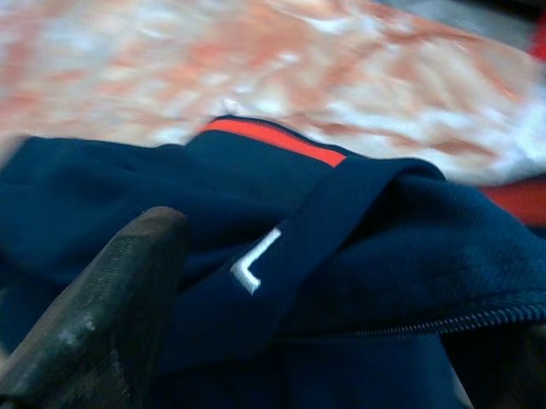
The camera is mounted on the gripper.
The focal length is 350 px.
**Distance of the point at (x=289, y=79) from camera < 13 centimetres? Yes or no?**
no

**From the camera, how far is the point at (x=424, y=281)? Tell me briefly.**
Roughly 7.2 centimetres from the viewpoint.

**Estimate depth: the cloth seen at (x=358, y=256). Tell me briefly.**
Maybe 8.3 centimetres.

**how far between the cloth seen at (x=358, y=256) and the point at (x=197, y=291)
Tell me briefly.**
Estimated: 4.7 centimetres.

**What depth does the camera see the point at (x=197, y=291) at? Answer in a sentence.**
I'd estimate 9.9 centimetres.

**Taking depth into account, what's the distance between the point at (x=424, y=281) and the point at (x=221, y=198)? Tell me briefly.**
approx 8.1 centimetres

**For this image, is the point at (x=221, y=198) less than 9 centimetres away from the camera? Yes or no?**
no

